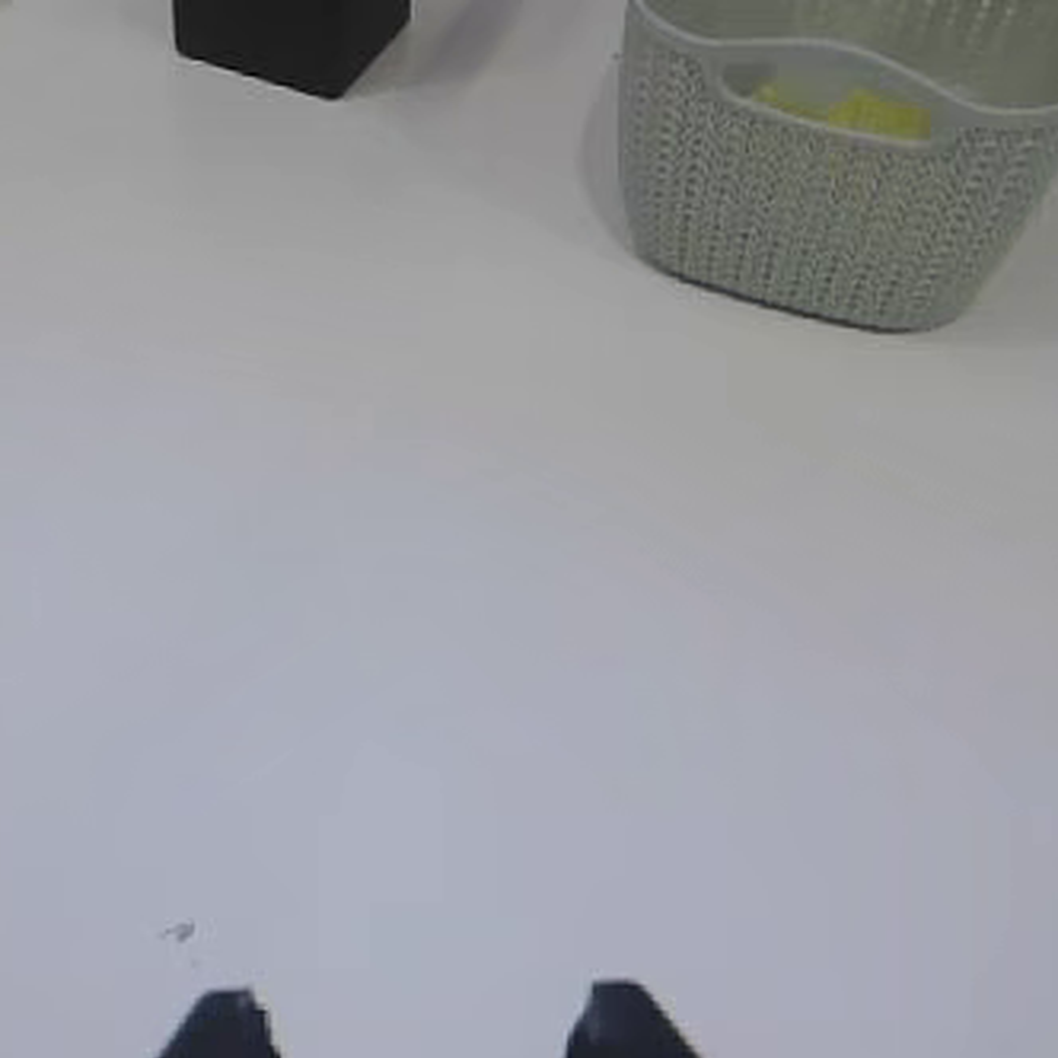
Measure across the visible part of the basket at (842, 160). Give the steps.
True size: about 13.8 cm
Edge pixels: (623, 165), (1056, 165)
Apparent size = 1056 - 623 = 433 px
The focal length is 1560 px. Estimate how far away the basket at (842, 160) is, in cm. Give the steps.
Distance from the camera = focal length * true size / apparent size = 1560 * 13.8 / 433 = 49.7 cm
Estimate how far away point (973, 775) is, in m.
0.418
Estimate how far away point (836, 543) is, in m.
0.472
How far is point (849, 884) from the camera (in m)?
0.394
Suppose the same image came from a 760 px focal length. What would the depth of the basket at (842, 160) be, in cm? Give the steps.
Distance from the camera = focal length * true size / apparent size = 760 * 13.8 / 433 = 24.2 cm
